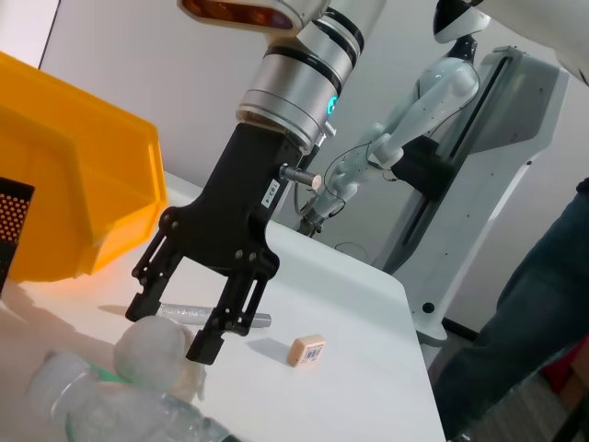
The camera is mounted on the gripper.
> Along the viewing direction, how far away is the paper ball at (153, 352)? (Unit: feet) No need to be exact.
1 foot
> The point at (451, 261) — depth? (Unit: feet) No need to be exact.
7 feet
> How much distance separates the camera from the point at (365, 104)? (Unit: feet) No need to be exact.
7 feet
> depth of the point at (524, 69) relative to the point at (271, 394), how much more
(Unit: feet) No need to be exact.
5 feet
